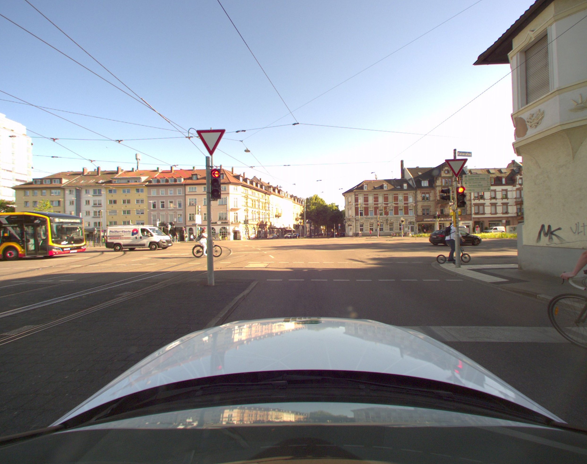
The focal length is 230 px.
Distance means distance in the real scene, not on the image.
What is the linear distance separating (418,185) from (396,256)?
172ft

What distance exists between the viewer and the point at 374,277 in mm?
7417

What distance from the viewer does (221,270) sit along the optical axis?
8611 millimetres

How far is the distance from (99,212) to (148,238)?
57.4 metres

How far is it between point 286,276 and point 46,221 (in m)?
18.5

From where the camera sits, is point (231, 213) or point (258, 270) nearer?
point (258, 270)

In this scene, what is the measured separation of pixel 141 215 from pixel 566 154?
70.5m

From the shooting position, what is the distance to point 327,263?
1036 cm

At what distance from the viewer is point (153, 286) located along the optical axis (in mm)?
6325

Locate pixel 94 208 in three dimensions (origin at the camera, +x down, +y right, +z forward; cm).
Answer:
(-592, -5077, 5990)

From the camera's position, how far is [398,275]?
7.61 meters

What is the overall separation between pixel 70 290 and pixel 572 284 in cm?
984

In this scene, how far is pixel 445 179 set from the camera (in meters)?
58.6

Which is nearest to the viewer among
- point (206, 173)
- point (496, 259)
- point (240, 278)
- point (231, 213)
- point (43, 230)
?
point (206, 173)

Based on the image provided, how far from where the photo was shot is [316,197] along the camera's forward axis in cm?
6999

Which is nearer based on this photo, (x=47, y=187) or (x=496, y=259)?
(x=496, y=259)

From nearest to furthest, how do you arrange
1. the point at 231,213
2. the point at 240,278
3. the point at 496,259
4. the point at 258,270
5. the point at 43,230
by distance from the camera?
the point at 240,278 → the point at 258,270 → the point at 496,259 → the point at 43,230 → the point at 231,213

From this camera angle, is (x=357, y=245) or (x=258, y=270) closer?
(x=258, y=270)

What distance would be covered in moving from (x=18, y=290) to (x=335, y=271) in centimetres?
899

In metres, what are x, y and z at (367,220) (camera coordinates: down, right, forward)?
(-2.76, 18.72, 56.91)

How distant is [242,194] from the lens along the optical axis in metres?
60.9

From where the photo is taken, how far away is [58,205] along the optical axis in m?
60.4

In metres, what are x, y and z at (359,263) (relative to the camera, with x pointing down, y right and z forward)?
(1.40, 3.05, 10.40)
